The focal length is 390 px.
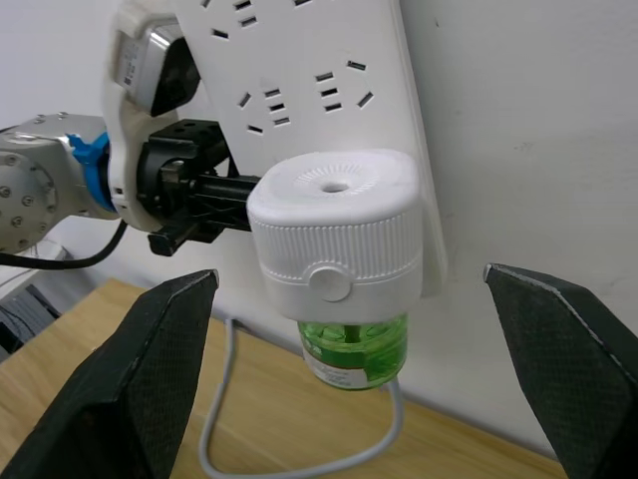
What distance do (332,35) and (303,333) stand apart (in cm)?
11.1

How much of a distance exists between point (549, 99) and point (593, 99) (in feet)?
0.05

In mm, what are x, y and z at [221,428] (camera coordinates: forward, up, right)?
(353, -174, -88)

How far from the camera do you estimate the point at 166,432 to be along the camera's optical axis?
2.75 inches

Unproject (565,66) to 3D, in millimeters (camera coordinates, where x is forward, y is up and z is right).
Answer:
(147, 66, 95)

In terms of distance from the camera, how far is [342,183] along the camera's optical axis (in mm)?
121

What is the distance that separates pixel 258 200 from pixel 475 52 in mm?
113

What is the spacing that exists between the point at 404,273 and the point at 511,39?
0.11 metres

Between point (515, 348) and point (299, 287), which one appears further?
point (299, 287)

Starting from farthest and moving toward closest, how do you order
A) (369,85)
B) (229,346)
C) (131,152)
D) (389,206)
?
(229,346) → (131,152) → (369,85) → (389,206)

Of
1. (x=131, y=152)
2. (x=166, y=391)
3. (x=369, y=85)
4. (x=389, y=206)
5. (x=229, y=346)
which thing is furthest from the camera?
(x=229, y=346)

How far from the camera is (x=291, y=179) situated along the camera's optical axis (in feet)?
0.42

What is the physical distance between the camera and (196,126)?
0.21 m

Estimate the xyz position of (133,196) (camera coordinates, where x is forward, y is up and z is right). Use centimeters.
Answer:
(19.7, 2.1, -9.4)

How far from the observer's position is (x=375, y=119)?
155 millimetres

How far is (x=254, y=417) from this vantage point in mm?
353

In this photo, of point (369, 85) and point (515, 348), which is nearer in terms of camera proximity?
point (515, 348)

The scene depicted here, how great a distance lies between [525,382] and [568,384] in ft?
0.05

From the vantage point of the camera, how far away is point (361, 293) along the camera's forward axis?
114 millimetres

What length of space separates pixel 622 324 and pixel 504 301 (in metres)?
0.03

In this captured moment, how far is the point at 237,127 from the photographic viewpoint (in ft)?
0.58

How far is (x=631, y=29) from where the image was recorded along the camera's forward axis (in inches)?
5.21

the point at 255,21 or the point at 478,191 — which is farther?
the point at 478,191
